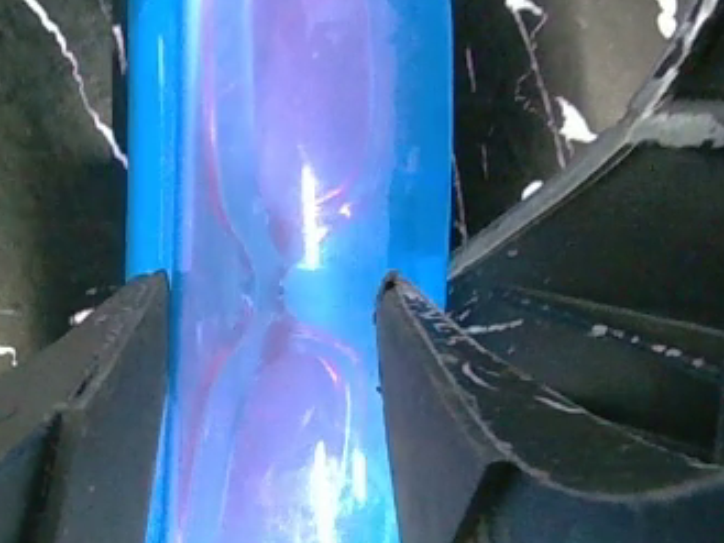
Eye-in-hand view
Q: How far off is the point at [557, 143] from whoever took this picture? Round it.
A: The depth is 21 cm.
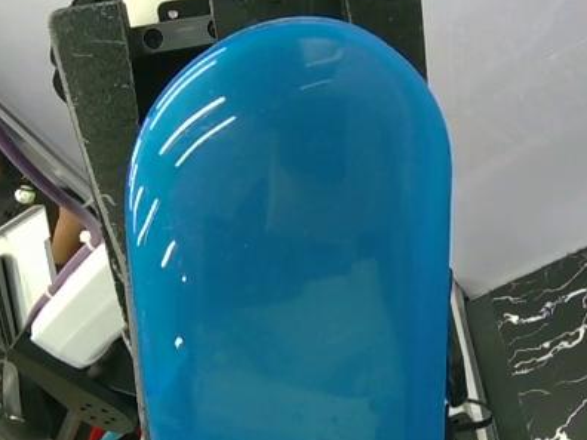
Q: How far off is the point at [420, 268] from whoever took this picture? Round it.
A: The depth is 10 cm.
